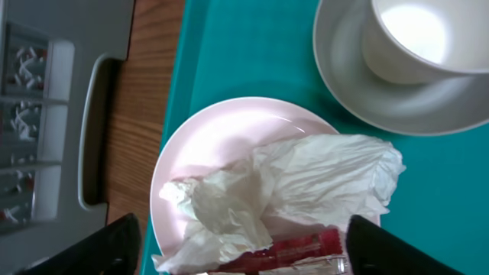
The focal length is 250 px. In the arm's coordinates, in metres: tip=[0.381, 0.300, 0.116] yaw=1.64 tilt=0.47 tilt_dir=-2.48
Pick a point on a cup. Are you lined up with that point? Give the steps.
Cup: pixel (425, 39)
Where the gripper would land: (276, 177)
Offset right in the picture ≈ 0.102 m
Offset up in the picture ≈ 0.101 m
Picture right, in the arm's axes = (cos(yaw), sin(yaw)) = (cos(1.64), sin(1.64)) = (-0.069, 0.998)
Picture up, in the arm's axes = (-sin(yaw), cos(yaw)) = (-0.998, -0.069)
Move = offset right × picture right + offset up × picture up = 0.102 × (-0.069, 0.998) + 0.101 × (-0.998, -0.069) = (-0.108, 0.095) m
New position = tip + move = (0.381, 0.300) + (-0.108, 0.095) = (0.273, 0.395) m
Length of the move = √((-0.108)² + 0.095²) = 0.144 m
Lined up (within 0.02 m)? 0.144 ≥ 0.02, so no
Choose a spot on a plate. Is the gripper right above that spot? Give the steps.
Plate: pixel (241, 123)
Where the gripper would land: (276, 177)
Offset right in the picture ≈ -0.031 m
Offset up in the picture ≈ 0.040 m
Picture right, in the arm's axes = (cos(yaw), sin(yaw)) = (cos(1.64), sin(1.64)) = (-0.069, 0.998)
Picture up, in the arm's axes = (-sin(yaw), cos(yaw)) = (-0.998, -0.069)
Move = offset right × picture right + offset up × picture up = -0.031 × (-0.069, 0.998) + 0.040 × (-0.998, -0.069) = (-0.038, -0.034) m
New position = tip + move = (0.381, 0.300) + (-0.038, -0.034) = (0.343, 0.266) m
Length of the move = √((-0.038)² + (-0.034)²) = 0.051 m
Lined up (within 0.02 m)? 0.051 ≥ 0.02, so no
